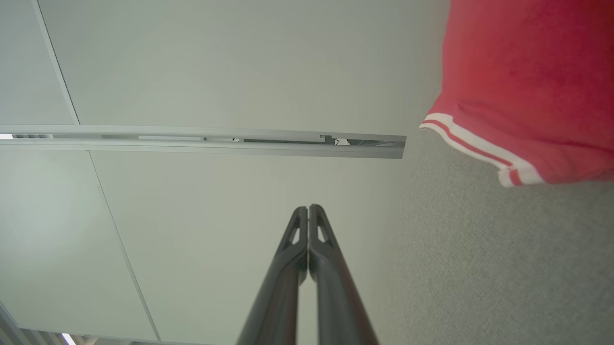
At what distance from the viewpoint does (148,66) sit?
0.621 m

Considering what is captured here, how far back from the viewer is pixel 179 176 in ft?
2.454

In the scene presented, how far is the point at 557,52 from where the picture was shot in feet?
0.301

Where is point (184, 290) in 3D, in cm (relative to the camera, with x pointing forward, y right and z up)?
(94.0, -49.5, -40.9)

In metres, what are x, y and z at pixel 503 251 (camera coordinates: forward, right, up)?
(0.168, 0.143, -0.046)

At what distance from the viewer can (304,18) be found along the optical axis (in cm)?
58.6

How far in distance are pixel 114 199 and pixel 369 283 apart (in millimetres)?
946

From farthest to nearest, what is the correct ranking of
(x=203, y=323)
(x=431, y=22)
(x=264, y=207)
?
(x=203, y=323)
(x=264, y=207)
(x=431, y=22)

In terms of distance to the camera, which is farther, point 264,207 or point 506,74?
point 264,207

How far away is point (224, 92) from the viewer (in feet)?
2.161

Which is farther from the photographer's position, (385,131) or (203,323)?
(203,323)

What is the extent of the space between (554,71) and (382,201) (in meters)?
0.686

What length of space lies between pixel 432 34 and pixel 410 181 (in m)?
0.476

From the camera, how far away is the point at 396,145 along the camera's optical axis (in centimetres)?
69.5

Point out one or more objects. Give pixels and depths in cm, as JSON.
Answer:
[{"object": "garment", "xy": [523, 81], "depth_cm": 10.6}]

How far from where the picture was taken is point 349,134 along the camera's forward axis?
0.684 metres

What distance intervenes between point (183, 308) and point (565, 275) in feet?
3.833

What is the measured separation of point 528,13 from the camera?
0.097 m
